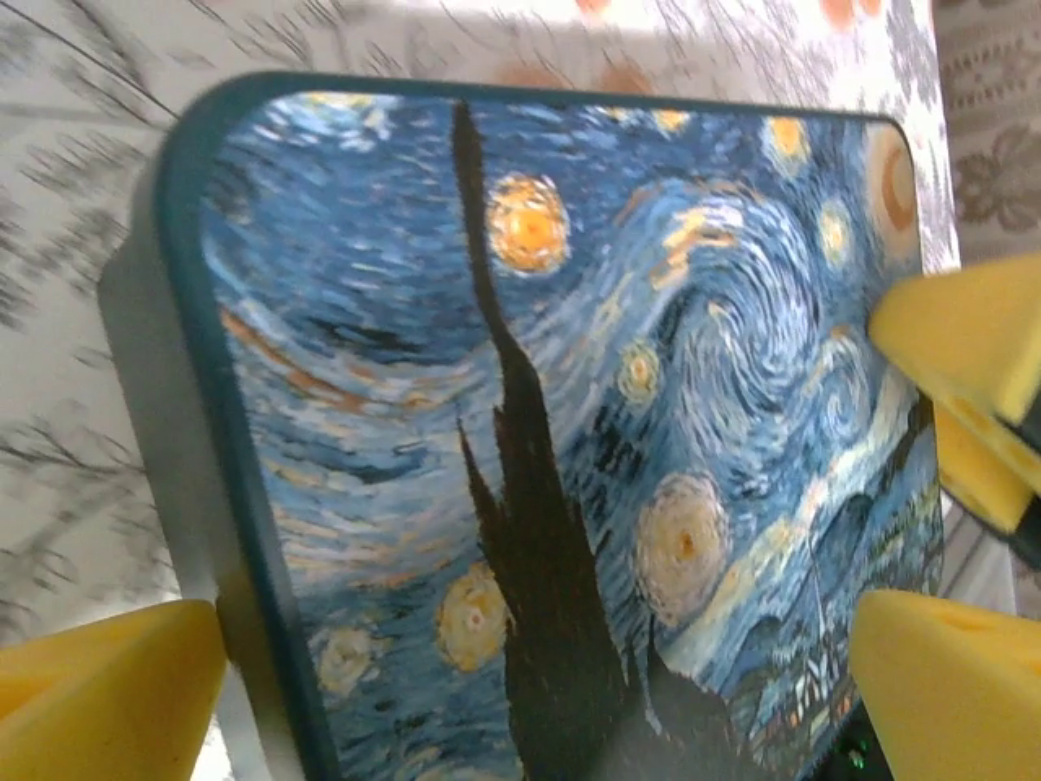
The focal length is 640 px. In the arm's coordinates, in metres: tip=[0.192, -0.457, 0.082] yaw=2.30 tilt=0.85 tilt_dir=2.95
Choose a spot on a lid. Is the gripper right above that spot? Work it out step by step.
Lid: at (537, 409)
Spot straight below the gripper: (538, 623)
Gap right in the image ~ -0.006 m
Gap up in the image ~ 0.032 m
Image right, in the arm's axes = (cos(yaw), sin(yaw)) = (cos(2.30), sin(2.30)) = (-0.666, 0.746)
Image up, in the arm's axes = (-sin(yaw), cos(yaw)) = (-0.746, -0.666)
Move = gap right * image right + gap up * image up = -0.006 * (-0.666, 0.746) + 0.032 * (-0.746, -0.666) = (-0.020, -0.026) m
Target = tip + move = (0.192, -0.457) + (-0.020, -0.026) = (0.172, -0.483) m
Distance to move = sqrt((-0.020)**2 + (-0.026)**2) = 0.033 m
Lined up (within 0.02 m)? 0.033 >= 0.02, so no
